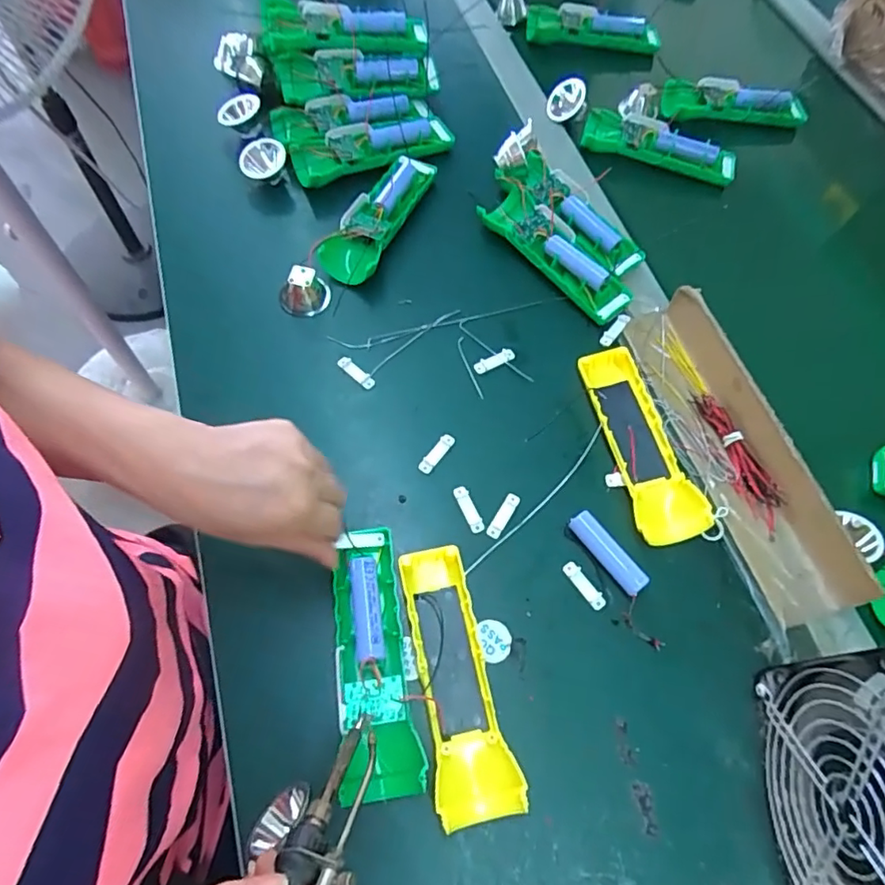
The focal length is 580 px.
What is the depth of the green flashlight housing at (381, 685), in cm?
37.0
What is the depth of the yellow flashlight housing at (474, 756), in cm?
37.1
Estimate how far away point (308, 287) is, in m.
0.491
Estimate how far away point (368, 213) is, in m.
0.530
